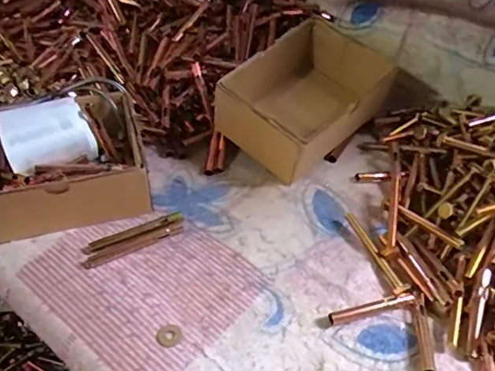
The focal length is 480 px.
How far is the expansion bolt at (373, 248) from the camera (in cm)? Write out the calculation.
Edge pixels: (345, 214), (404, 292)
Actual span ≈ 10.2 cm
Span in the image = sqrt((404 - 345)^2 + (292 - 214)^2) = 98 px
Depth = focal length * actual span / span in the image = 480 * 10.2 / 98 = 50.0 cm
